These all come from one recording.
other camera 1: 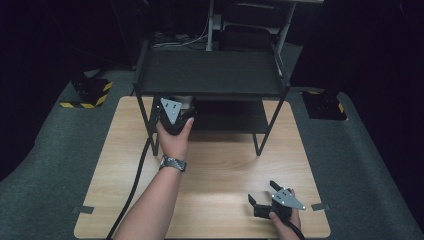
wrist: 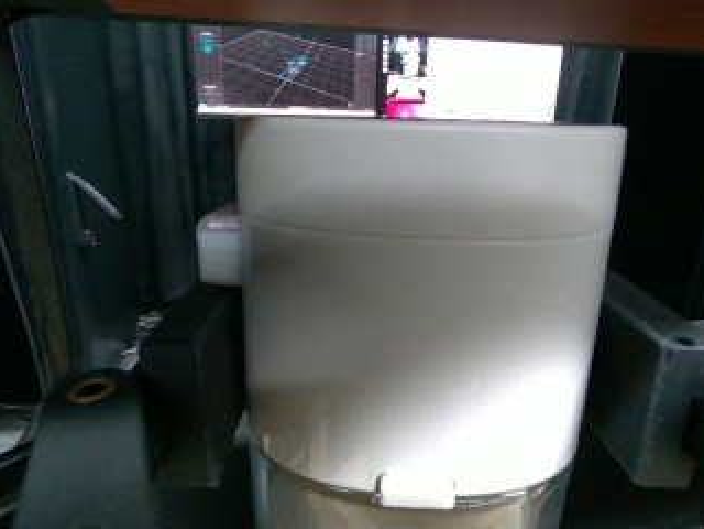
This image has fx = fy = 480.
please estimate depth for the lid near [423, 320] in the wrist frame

0.06 m

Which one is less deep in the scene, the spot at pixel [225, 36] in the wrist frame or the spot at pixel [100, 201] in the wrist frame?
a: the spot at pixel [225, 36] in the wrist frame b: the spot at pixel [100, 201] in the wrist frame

b

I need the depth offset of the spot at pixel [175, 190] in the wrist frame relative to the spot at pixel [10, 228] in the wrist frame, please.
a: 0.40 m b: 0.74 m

b

